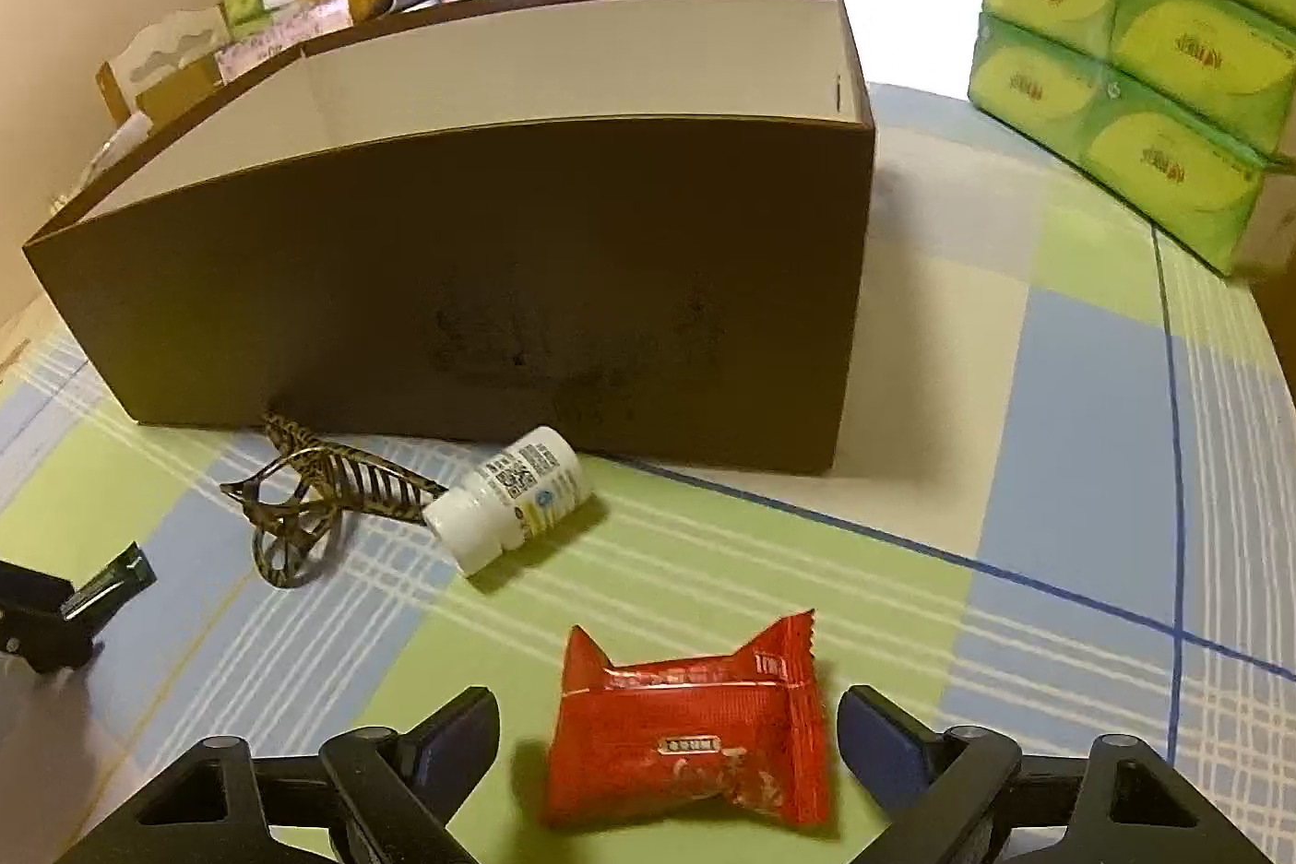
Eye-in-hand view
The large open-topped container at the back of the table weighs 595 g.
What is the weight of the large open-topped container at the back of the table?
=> The large open-topped container weighs 595 g.
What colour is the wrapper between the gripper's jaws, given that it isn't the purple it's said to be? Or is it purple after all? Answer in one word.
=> Red
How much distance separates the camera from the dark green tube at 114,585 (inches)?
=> 8.0 in
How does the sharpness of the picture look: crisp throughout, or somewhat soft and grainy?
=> The picture looks somewhat soft and grainy, with fine details smeared.
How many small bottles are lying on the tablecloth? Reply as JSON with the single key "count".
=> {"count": 1}
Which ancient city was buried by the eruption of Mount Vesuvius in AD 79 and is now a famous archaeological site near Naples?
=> Pompeii was buried by the eruption of Mount Vesuvius in AD 79.
